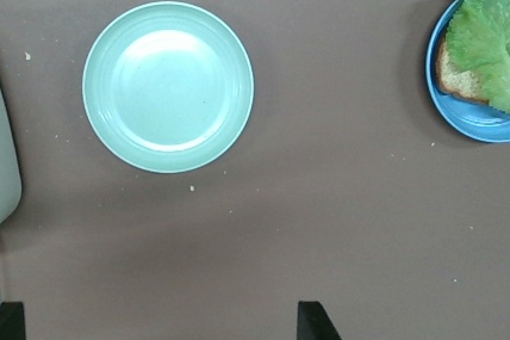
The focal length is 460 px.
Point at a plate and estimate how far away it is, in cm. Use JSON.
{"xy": [168, 82], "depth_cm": 55.4}
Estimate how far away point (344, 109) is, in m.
0.575
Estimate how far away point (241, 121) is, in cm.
55.1
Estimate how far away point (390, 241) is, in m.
0.603
